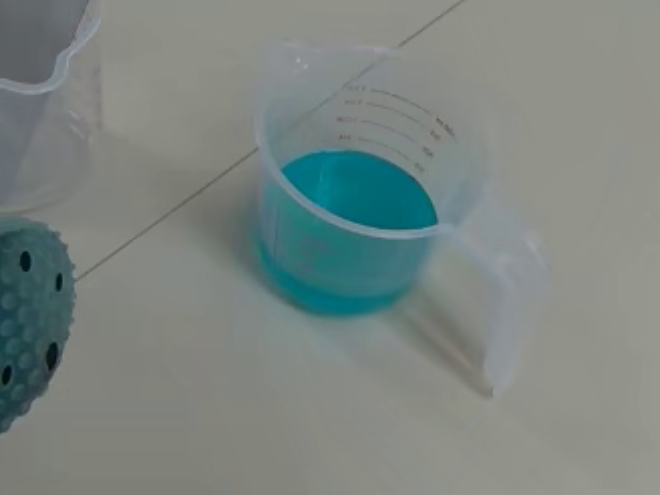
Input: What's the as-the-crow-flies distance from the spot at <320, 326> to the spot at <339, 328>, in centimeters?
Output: 0.8 cm.
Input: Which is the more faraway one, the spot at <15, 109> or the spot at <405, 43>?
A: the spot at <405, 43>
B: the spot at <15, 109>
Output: A
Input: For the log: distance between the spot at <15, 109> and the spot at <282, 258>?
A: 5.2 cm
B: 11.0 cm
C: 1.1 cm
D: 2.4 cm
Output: B
